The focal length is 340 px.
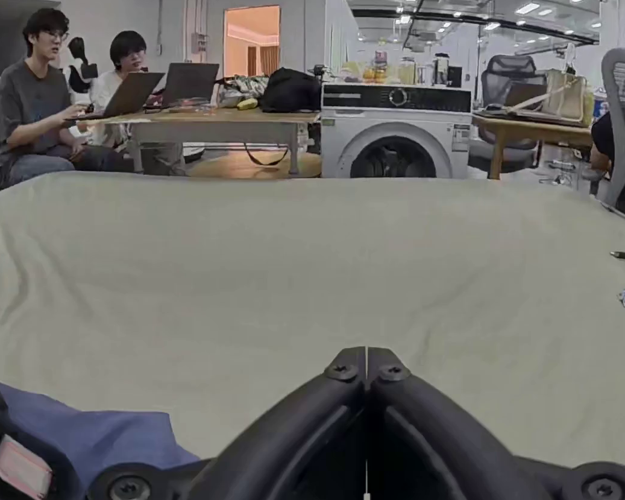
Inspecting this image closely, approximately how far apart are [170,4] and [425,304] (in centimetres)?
667.0

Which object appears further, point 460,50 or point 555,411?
point 460,50

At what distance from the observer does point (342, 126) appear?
123.9 centimetres

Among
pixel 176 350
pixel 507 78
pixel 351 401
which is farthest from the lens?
pixel 507 78

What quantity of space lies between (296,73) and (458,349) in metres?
1.152

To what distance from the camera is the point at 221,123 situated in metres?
1.258

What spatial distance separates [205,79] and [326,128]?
28.59 inches

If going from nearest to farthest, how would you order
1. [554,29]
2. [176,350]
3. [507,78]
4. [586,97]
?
[176,350], [586,97], [507,78], [554,29]

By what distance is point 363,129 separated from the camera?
1228 mm

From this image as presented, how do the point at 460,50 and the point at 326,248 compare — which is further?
the point at 460,50

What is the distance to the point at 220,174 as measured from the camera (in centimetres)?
158.4

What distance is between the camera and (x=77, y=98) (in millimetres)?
3041

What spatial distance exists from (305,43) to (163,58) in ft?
8.539

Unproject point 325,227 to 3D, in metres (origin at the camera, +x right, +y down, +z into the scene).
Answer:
(0.025, -0.043, 0.653)

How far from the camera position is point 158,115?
3.787 feet

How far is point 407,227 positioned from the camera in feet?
2.090

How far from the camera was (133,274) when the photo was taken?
0.490 meters

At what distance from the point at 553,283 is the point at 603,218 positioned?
42.3 centimetres

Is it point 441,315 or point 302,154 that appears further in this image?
point 302,154

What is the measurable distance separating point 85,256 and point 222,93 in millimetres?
1078

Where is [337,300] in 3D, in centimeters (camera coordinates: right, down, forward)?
(3.0, 6.4, 43.3)

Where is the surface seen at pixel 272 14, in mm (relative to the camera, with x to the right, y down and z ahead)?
(-876, -4233, 5273)

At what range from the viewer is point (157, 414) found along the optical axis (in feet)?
0.894
